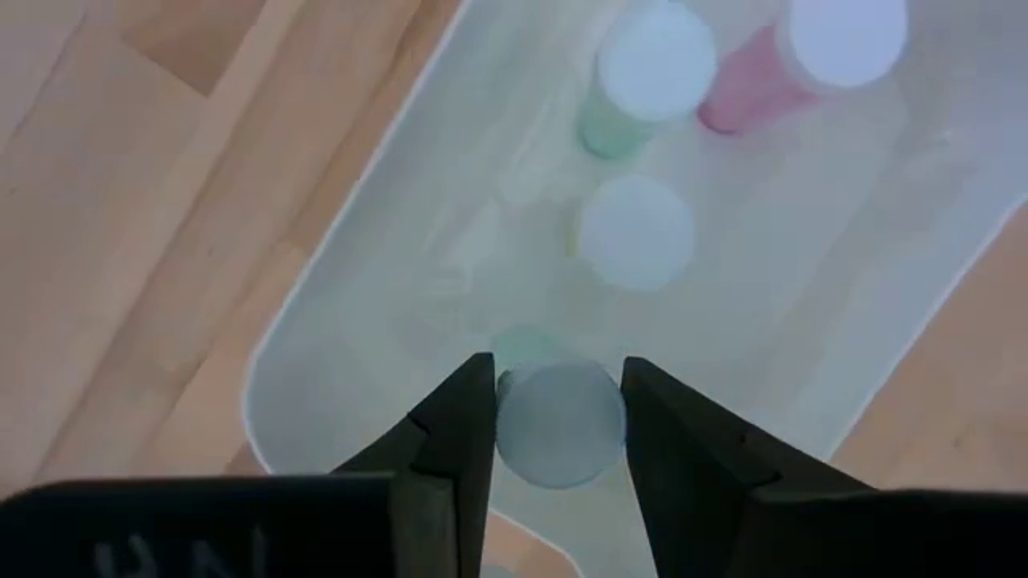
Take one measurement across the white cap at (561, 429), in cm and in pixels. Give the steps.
Real size ≈ 2.3 cm
Edges: (561, 362), (561, 488)
Size in the image = 488 − 362 = 126 px
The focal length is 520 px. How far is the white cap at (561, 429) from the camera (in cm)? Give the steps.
Distance from the camera = focal length × real size / size in the image = 520 × 2.3 / 126 = 9.5 cm
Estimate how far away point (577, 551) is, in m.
0.20
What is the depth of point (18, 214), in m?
0.18
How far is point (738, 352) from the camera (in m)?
0.19
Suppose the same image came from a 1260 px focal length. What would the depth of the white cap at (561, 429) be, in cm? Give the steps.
Distance from the camera = focal length × real size / size in the image = 1260 × 2.3 / 126 = 23.0 cm
